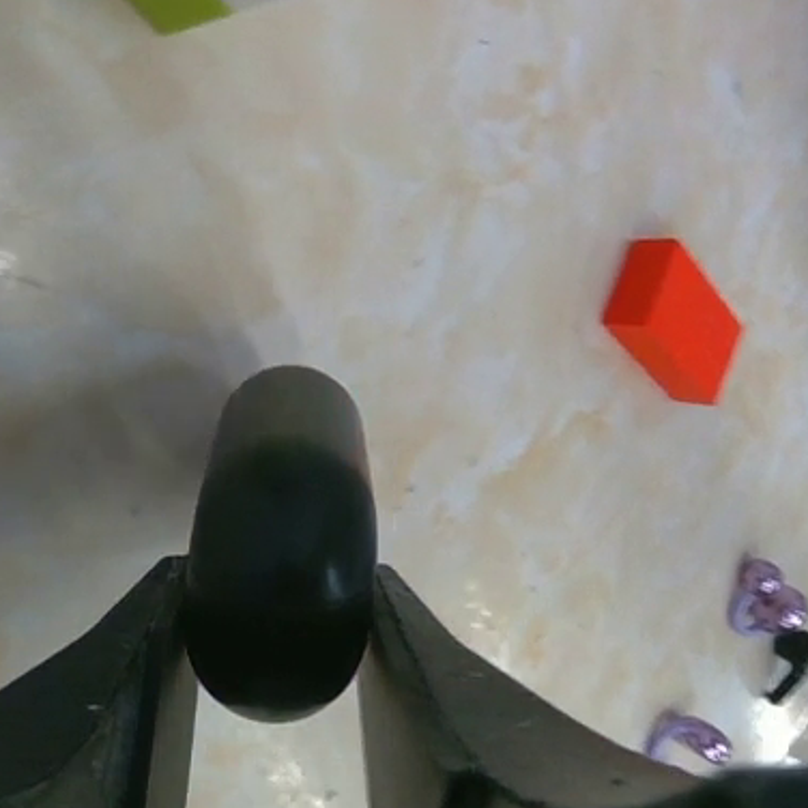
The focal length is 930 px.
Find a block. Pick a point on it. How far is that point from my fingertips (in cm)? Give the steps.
Where the fingertips would meet: at (270, 587), depth ~ 14.9 cm
Block: at (669, 321), depth ~ 24.3 cm
Ahead = object depth - fingertip depth = 24.3 - 14.9 = 9.4 cm
Right of the fingertips ~ 10.4 cm
Down from the fingertips ~ -5.7 cm
Distance = sqrt(ahead**2 + right**2 + down**2) = sqrt(9.4**2 + 10.4**2 + (-5.7)**2) = 15.1 cm
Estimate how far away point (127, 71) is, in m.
0.147
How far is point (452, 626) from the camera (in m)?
0.227
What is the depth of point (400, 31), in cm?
18.2
